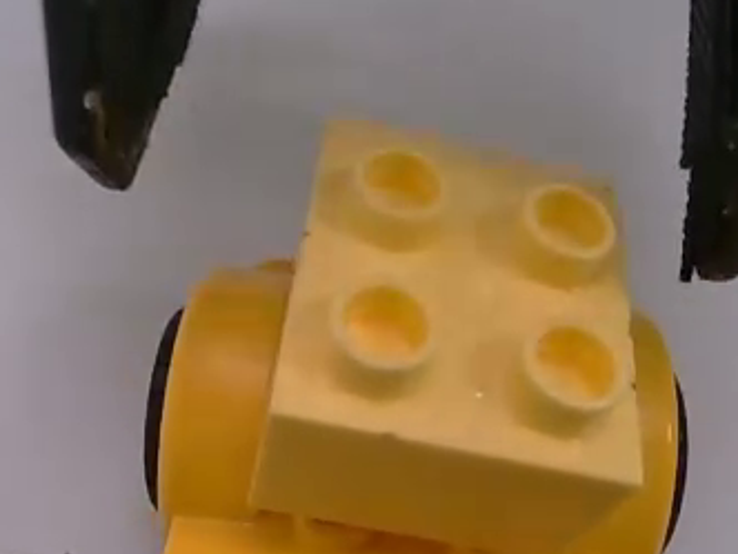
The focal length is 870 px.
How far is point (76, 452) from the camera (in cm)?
12.0
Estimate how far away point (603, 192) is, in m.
0.091
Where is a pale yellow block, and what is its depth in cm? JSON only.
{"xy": [445, 352], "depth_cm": 7.8}
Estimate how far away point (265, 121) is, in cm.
17.1
